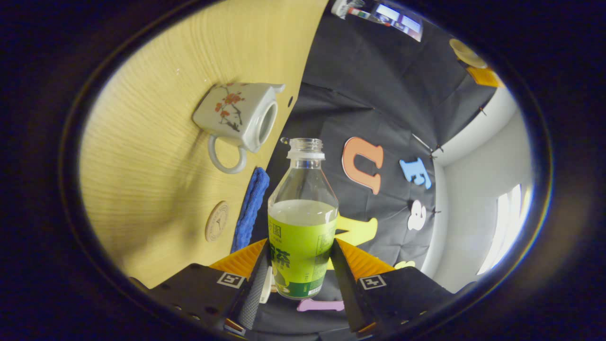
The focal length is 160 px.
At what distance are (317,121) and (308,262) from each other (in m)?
0.872

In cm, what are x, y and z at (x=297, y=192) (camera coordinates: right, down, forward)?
(-0.5, 1.6, 12.0)

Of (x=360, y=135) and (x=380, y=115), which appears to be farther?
(x=380, y=115)

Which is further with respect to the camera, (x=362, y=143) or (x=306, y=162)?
(x=362, y=143)

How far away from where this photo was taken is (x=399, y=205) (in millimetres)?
859

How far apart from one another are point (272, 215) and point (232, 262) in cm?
5.6

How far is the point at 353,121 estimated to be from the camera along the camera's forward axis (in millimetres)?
937

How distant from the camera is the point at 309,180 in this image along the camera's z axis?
0.411ft

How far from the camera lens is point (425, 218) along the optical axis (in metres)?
0.919

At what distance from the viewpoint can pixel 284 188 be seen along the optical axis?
4.94 inches

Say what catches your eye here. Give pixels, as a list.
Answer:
- teapot (235, 114)
- coaster (216, 221)
- blue towel (249, 208)
- water bottle (303, 228)

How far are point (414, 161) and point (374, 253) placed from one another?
0.906m

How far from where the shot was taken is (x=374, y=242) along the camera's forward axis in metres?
0.714

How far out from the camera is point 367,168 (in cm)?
86.2

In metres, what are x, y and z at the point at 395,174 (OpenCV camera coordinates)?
(0.631, 0.001, 0.928)

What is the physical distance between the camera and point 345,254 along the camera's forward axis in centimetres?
10.6

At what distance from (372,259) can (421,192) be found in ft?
4.199

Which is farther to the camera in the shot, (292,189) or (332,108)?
(332,108)
